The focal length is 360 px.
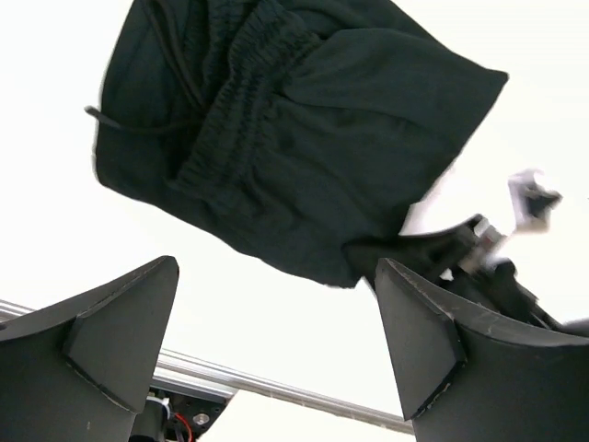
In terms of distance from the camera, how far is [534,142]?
1.183ft

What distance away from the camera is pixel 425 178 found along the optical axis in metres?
0.335

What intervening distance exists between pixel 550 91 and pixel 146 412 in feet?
1.744

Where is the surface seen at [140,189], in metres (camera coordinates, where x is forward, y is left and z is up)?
(0.308, 0.126, 0.030)

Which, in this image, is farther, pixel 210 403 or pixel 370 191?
pixel 210 403

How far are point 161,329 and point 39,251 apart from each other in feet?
0.888

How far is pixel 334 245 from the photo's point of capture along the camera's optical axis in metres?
0.347

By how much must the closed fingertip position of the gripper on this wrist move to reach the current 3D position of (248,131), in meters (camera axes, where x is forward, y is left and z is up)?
(0.135, 0.026, 0.090)

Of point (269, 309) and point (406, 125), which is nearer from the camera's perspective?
point (406, 125)

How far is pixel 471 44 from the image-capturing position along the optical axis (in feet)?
0.995

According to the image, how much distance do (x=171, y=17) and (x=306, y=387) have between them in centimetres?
45.4

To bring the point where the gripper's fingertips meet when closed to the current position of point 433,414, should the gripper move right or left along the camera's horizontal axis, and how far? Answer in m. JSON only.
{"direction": "right", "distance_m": 0.042}

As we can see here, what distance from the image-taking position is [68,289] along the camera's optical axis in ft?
1.171

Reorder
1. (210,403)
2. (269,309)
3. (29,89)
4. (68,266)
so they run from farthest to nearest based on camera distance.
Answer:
(210,403)
(269,309)
(68,266)
(29,89)

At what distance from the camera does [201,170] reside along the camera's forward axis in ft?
0.960

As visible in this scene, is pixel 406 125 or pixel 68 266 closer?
pixel 406 125

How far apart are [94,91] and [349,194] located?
0.731 feet

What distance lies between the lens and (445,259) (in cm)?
26.7

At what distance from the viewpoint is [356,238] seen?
34.2 cm

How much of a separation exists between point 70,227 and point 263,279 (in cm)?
19.2

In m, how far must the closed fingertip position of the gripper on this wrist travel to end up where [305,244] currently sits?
0.196

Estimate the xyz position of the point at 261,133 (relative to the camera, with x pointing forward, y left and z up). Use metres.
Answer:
(0.288, 0.020, 0.073)

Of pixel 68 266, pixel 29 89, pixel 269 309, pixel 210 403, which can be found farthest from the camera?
pixel 210 403

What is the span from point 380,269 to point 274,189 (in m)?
0.183

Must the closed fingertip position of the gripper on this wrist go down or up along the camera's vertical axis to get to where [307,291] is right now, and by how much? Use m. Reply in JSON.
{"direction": "down", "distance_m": 0.059}

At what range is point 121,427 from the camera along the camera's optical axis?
103mm

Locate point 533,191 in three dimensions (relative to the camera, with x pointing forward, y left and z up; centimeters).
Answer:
(25.3, -17.4, 2.4)
